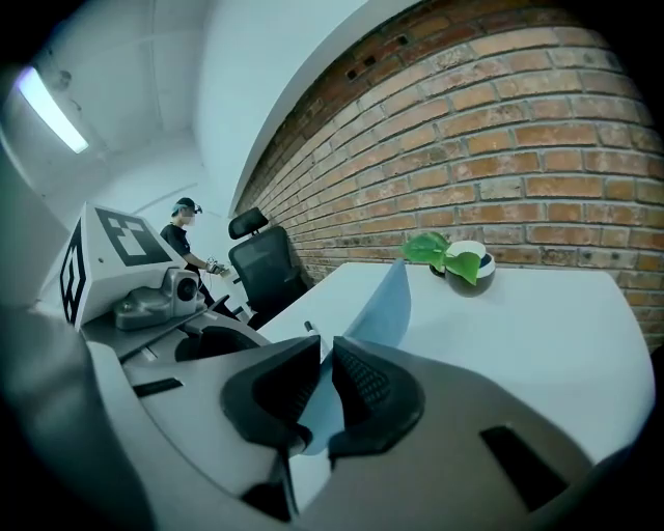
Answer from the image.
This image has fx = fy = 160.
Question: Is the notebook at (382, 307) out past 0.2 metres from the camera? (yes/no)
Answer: No.

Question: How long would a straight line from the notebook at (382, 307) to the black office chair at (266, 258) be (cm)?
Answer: Roughly 115.3 centimetres in a straight line.

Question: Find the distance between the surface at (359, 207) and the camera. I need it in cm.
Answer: Close to 60.2 centimetres.

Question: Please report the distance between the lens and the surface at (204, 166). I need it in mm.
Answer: Roughly 1791 millimetres from the viewpoint.

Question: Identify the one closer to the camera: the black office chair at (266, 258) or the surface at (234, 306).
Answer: The black office chair at (266, 258), by the look of it.

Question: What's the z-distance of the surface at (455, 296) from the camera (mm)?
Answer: About 260 millimetres from the camera.

